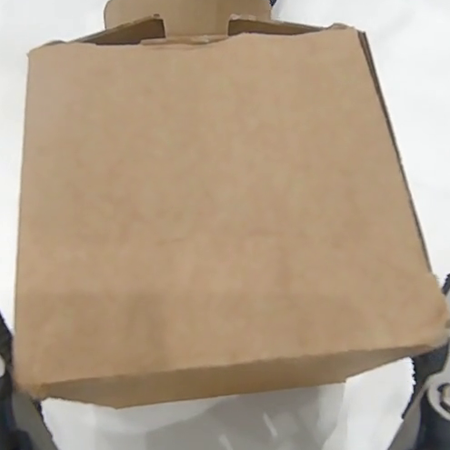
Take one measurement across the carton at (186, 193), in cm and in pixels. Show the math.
Physical size ~ 8.1 cm
Edges: (18, 212), (403, 169)
Size in pixels = sqrt((403 - 18)**2 + (212 - 169)**2) = 387 px
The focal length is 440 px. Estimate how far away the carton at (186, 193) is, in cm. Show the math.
Distance from the camera = focal length * physical size / size in pixels = 440 * 8.1 / 387 = 9.2 cm
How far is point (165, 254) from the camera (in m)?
0.083
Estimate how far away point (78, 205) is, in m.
0.087
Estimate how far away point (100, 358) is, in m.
0.076
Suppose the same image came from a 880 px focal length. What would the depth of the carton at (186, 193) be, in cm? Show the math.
Distance from the camera = focal length * physical size / size in pixels = 880 * 8.1 / 387 = 18.4 cm
